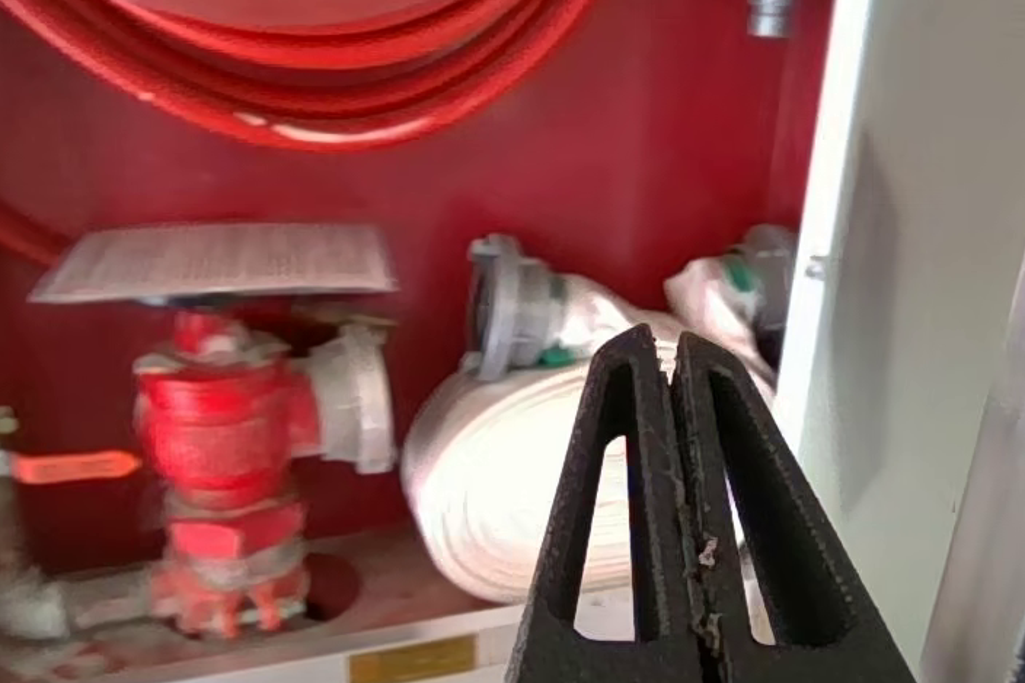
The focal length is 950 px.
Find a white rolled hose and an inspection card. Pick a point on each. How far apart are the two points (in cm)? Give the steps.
White rolled hose: pixel (489, 472), depth ≈ 68.2 cm
Inspection card: pixel (216, 261), depth ≈ 57.0 cm
Offset across the image ≈ 20.7 cm
Depth offset = 68.2 - 57.0 = 11.2 cm
Straight-line distance = √(offset across the image² + depth offset²) = √(20.7² + 11.2²) = 23.5 cm
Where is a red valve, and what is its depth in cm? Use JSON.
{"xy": [222, 434], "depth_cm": 60.9}
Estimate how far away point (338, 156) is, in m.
0.672
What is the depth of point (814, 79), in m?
0.726
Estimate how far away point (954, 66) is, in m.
0.534
